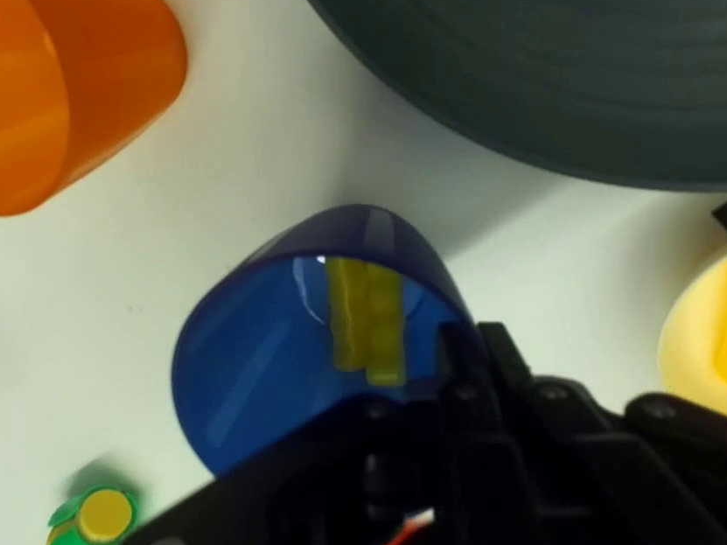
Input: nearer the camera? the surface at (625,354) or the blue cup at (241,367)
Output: blue cup at (241,367)
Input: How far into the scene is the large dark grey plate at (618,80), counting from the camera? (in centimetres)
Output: 18.6
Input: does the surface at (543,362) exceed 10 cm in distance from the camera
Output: Yes.
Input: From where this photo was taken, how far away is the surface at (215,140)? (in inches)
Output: 9.7
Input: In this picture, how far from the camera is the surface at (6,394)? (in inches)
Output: 13.8
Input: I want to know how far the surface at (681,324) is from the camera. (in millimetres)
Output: 199
